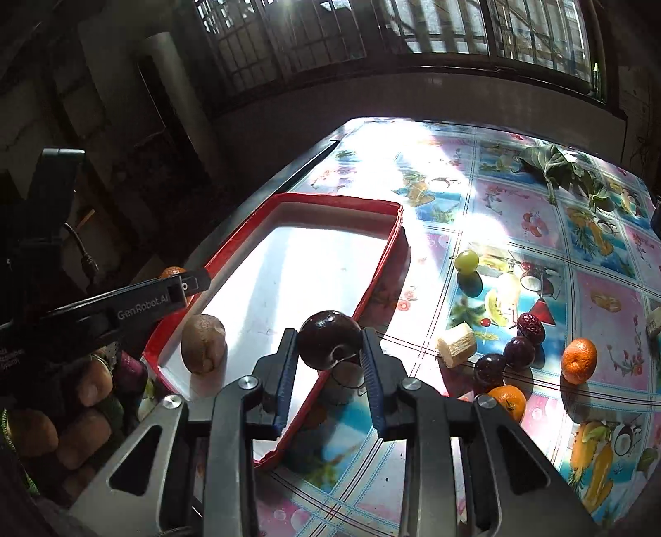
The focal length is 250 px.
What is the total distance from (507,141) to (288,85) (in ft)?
4.671

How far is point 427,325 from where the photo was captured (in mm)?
204

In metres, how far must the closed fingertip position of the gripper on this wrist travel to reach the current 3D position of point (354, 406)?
0.083

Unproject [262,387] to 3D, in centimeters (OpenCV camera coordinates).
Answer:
(-2.1, 3.7, 7.4)

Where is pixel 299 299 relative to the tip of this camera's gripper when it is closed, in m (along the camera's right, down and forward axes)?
(-0.030, -0.009, 0.128)

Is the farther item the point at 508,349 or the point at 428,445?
the point at 508,349

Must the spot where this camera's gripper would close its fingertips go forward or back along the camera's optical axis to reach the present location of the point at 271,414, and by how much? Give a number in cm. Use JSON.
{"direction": "back", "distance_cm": 6.3}

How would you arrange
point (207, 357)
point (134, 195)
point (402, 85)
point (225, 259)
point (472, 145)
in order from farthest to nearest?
point (134, 195) → point (402, 85) → point (472, 145) → point (225, 259) → point (207, 357)

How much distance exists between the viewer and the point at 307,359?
0.116m

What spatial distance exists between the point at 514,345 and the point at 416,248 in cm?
14.9

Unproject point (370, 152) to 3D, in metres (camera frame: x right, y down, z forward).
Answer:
(0.085, -0.239, 0.463)

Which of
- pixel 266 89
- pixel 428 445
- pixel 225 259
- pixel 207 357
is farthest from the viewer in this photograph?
pixel 266 89

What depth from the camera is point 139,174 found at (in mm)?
1197

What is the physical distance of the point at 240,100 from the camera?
58.54 inches

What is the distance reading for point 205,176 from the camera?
5.270 feet

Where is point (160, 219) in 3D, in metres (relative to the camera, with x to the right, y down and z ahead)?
(-1.115, -0.353, 1.411)

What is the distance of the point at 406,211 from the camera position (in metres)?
0.312

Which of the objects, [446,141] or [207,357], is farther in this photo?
[446,141]

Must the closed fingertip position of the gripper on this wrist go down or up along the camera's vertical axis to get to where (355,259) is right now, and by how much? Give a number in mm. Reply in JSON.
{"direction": "up", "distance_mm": 50}

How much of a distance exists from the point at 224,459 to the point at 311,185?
16.87 inches

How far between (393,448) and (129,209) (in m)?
1.835

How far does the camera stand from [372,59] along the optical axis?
0.984 metres

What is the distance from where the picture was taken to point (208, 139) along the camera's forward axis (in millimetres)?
1553

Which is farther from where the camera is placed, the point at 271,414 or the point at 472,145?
the point at 472,145

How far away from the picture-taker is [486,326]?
0.185m

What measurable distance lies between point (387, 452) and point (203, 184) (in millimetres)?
1919

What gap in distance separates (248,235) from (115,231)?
1.726 metres
